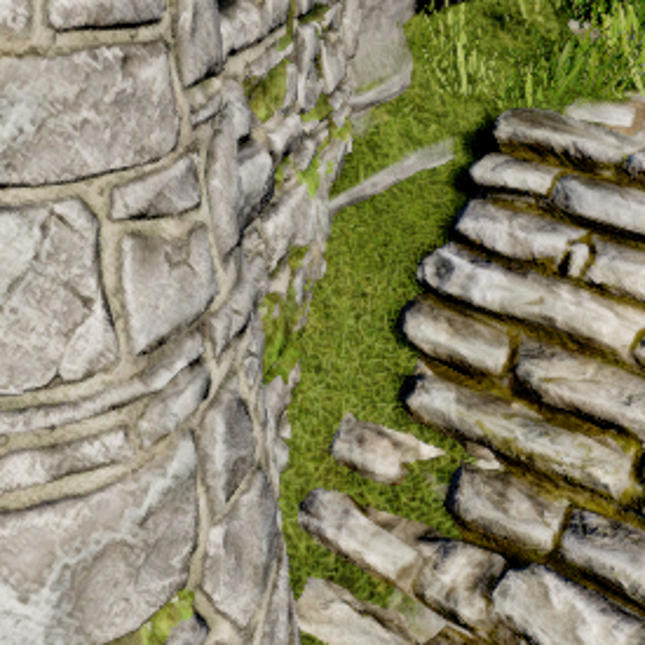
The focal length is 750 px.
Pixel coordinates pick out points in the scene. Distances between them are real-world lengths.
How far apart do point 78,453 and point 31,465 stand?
0.12 metres

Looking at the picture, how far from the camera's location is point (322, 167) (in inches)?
165

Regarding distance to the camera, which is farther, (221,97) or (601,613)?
(601,613)

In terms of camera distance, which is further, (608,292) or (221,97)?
(608,292)

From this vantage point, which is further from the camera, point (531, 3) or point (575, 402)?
point (531, 3)

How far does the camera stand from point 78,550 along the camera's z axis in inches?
84.9

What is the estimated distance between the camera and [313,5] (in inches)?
150

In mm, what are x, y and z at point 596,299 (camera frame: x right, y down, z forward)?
(1484, -149, 4047)

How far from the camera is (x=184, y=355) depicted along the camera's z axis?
227 centimetres

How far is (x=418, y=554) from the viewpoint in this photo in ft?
11.8

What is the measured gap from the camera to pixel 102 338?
2.05m

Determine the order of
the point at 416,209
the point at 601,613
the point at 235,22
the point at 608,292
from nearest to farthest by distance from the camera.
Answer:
1. the point at 235,22
2. the point at 601,613
3. the point at 608,292
4. the point at 416,209

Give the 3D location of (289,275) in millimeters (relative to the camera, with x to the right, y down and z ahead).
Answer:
(-164, -262, 3848)

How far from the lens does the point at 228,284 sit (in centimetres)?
249

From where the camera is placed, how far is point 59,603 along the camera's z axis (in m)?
2.17

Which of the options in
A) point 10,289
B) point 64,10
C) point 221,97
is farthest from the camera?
point 221,97

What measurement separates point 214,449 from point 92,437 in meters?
0.44

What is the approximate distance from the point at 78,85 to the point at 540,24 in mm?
4738

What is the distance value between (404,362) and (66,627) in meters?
2.34

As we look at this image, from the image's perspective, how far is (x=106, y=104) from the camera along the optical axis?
1.90 meters

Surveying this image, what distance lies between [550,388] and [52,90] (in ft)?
9.16

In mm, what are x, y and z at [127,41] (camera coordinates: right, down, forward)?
(-523, -762, 1934)

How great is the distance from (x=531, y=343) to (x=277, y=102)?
183cm
